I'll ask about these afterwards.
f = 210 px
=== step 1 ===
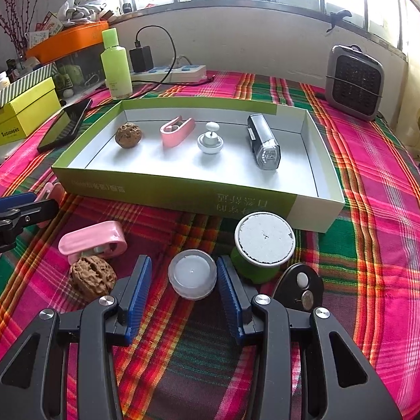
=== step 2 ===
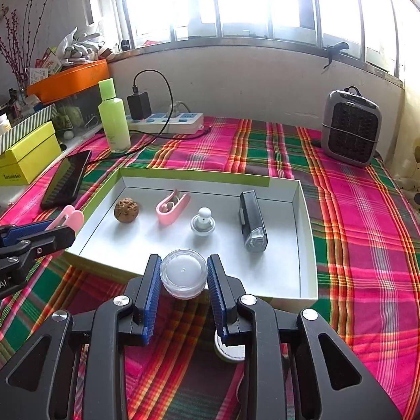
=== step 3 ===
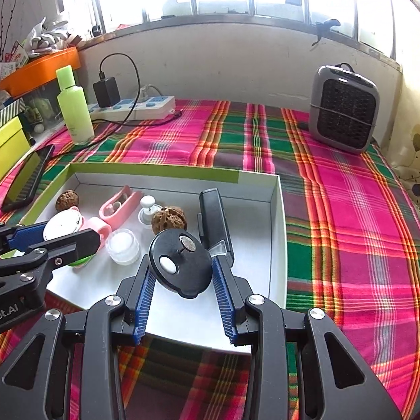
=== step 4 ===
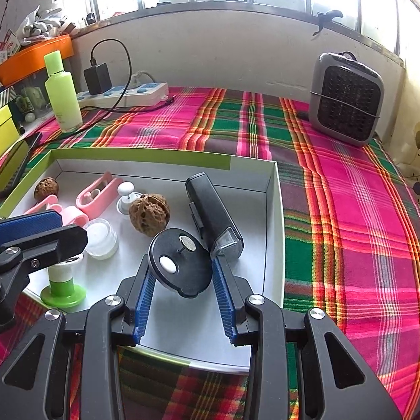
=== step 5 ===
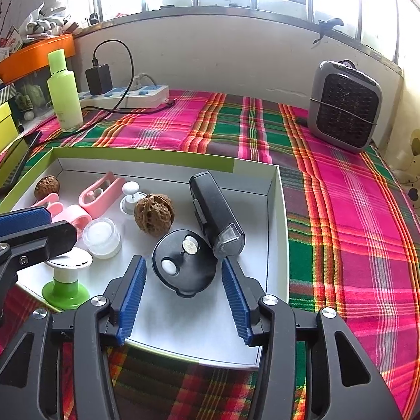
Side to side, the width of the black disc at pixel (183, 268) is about four centimetres.
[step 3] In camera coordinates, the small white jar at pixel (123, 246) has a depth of sixteen centimetres.
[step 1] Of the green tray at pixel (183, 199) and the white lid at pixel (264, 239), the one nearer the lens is the white lid.
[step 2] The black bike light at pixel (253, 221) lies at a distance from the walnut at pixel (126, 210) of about fourteen centimetres.
